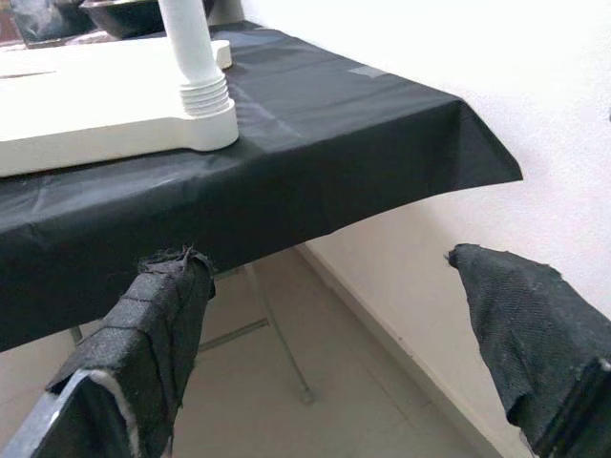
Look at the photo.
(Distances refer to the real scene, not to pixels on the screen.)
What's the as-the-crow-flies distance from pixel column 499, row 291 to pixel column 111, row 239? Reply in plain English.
Pixel column 499, row 291 and pixel column 111, row 239 sit about 0.306m from each other.
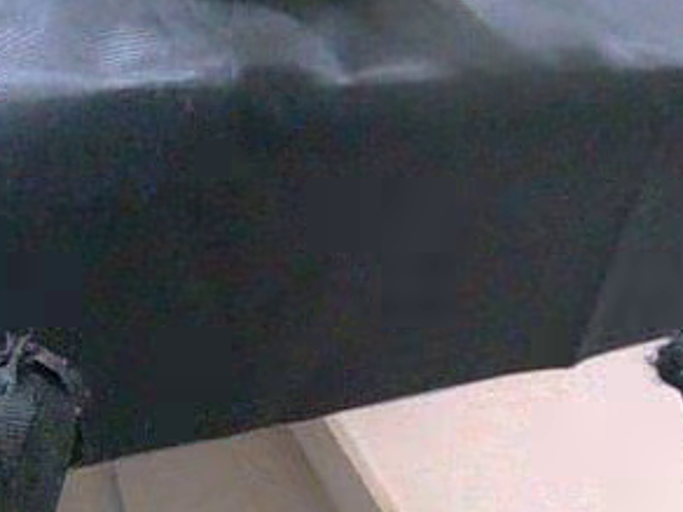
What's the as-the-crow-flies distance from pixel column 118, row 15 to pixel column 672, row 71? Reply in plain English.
Pixel column 118, row 15 and pixel column 672, row 71 sit about 0.150m from each other.
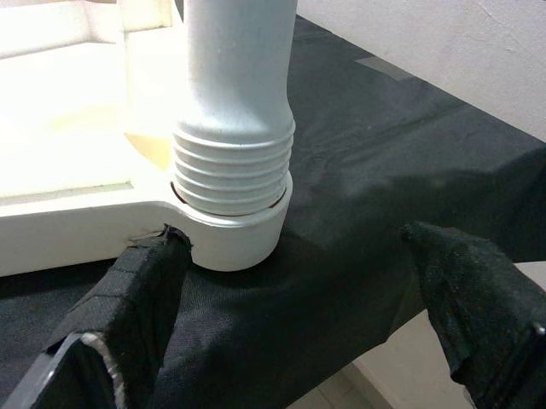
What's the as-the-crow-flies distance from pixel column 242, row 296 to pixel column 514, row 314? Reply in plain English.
Pixel column 242, row 296 and pixel column 514, row 314 sit about 0.104m from each other.
